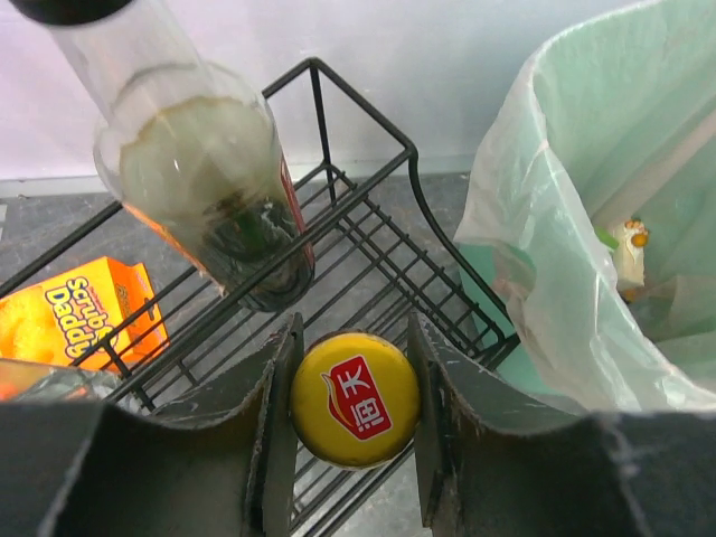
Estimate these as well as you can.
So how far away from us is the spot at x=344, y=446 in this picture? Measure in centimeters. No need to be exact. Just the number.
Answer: 11
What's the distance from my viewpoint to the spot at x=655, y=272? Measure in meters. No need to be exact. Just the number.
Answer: 0.42
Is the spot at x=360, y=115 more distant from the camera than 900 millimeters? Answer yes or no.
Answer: no
